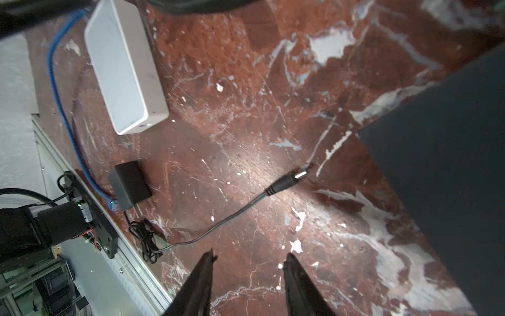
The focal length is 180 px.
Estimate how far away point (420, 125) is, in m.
0.07
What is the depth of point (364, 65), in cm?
9.0
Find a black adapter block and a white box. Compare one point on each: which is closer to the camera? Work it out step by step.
Black adapter block: pixel (128, 184), depth ≈ 21.1 cm
White box: pixel (114, 33), depth ≈ 15.6 cm
Comparison: 15.6 < 21.1
Closer: white box
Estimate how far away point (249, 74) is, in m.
0.12
